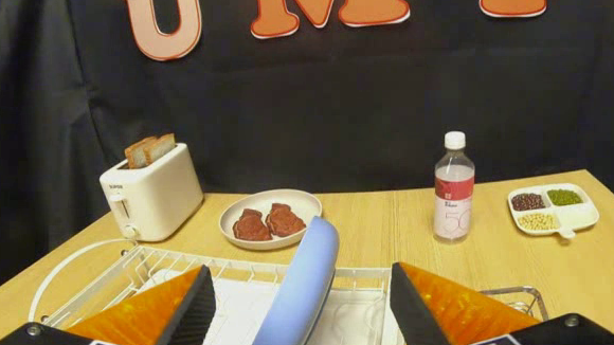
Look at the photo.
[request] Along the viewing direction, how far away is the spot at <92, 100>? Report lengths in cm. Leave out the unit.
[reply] 91.6
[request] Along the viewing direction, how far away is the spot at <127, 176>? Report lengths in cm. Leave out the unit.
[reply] 54.3
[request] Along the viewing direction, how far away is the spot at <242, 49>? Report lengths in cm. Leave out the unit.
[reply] 73.6
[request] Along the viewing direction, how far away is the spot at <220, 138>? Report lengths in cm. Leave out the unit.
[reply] 85.5
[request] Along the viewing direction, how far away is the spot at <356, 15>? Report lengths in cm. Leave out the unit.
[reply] 63.8
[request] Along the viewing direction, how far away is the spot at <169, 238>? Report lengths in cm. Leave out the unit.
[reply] 62.1
